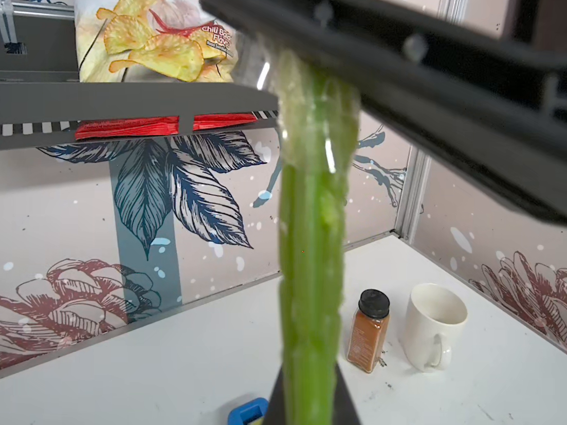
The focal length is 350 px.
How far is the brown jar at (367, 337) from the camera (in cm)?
50.5
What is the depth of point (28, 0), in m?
0.385
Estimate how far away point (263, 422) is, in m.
0.070
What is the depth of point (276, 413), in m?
0.072
